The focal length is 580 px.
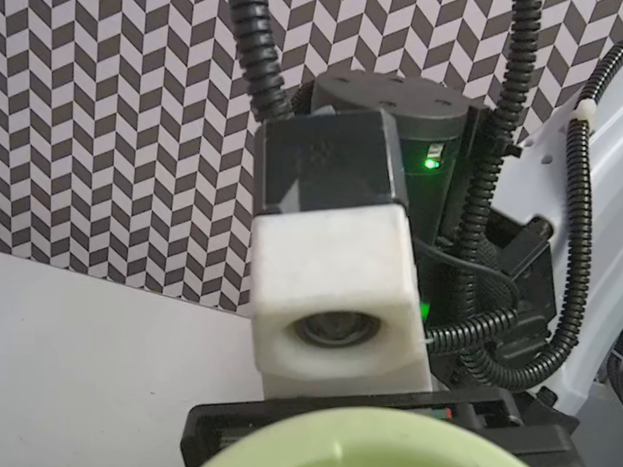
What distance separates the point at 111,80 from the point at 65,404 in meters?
0.344

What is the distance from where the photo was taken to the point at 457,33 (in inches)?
24.28

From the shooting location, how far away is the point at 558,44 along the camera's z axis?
0.616 metres

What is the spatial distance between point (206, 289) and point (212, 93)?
231 millimetres

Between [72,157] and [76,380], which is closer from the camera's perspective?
[76,380]

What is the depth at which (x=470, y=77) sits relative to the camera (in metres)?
0.633

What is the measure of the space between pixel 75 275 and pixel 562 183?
21.07 inches

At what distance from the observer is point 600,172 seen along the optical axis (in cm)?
29.5

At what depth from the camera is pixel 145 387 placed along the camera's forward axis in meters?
0.512

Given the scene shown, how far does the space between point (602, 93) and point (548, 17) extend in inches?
12.95

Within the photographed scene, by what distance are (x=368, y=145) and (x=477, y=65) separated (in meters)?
0.552

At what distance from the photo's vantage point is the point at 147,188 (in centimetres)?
69.3

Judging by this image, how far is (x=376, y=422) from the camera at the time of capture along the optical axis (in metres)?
0.083

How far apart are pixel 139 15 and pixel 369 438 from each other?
62.3cm

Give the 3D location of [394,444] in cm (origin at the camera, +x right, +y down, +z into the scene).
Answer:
(1.2, 2.9, 8.2)

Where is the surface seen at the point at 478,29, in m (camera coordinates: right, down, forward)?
(0.170, -0.190, 0.614)

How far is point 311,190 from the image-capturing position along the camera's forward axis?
4.54 inches

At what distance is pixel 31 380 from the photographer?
0.486m

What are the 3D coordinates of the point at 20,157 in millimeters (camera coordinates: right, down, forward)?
(-347, -82, 688)
